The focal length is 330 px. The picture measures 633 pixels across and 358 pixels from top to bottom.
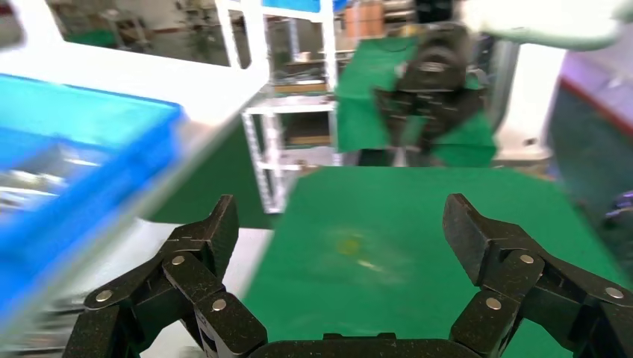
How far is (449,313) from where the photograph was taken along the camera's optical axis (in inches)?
18.12

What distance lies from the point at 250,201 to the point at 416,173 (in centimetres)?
137.1

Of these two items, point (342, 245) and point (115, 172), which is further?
point (342, 245)

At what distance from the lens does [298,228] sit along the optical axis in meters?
0.630

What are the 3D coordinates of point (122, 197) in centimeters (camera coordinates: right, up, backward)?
(-18.3, -1.3, -30.2)

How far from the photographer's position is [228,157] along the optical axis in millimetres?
2420

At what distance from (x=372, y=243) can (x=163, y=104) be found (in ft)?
1.318

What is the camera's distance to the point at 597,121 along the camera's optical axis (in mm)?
2520

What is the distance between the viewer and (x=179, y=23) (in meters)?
4.622

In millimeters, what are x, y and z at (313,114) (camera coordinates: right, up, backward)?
(-24, 394, -1866)

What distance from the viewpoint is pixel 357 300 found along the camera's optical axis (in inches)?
19.21

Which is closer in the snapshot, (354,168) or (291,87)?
(354,168)

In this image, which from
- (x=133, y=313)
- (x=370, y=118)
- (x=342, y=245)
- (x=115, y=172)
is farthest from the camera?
(x=370, y=118)

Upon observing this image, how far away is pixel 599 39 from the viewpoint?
0.497m

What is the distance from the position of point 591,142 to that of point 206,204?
105.02 inches

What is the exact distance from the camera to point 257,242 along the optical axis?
75.4cm

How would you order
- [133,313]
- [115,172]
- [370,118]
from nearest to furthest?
[133,313] < [115,172] < [370,118]

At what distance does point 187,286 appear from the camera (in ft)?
0.311

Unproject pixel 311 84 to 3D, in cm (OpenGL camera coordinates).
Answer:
(-2.7, 47.3, -156.0)

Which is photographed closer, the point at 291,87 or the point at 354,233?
the point at 354,233

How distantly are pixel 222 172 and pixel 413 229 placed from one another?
1.860 metres

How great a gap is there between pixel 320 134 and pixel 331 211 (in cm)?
106.2

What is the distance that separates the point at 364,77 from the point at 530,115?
80.8cm
